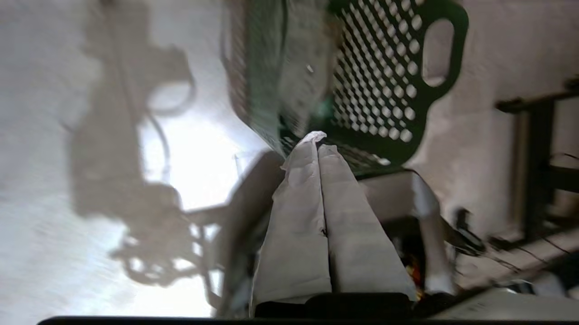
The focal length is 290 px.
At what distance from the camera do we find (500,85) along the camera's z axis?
1.061m

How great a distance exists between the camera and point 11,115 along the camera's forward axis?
1.806ft

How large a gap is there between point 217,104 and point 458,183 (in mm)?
881

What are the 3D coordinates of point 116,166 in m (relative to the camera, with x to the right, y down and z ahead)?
(-0.378, -0.003, 0.640)

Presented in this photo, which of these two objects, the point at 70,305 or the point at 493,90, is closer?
the point at 70,305

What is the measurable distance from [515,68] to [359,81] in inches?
33.13

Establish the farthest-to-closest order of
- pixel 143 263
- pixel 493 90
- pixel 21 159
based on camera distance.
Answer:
pixel 493 90 → pixel 143 263 → pixel 21 159

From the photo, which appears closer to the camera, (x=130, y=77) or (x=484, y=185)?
(x=130, y=77)

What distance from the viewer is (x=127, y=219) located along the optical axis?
67.1 cm

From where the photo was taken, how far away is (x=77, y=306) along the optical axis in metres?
0.669

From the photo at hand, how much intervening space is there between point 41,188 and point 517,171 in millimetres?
1520

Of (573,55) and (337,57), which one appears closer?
(337,57)

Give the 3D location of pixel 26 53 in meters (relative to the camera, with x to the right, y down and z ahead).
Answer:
(-0.489, -0.214, 0.540)

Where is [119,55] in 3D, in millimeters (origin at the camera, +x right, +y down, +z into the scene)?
(-351, -232, 599)

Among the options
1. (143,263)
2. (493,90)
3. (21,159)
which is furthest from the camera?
(493,90)

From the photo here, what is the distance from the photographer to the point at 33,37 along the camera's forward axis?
0.539 meters

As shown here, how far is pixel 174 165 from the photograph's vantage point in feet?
2.259

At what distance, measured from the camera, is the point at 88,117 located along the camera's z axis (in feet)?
1.968

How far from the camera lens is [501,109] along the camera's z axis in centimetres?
103.9

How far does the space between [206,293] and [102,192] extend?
368mm

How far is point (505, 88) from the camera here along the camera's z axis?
1071mm

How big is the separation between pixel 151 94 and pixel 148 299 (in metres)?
0.501

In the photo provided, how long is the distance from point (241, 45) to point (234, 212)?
418mm
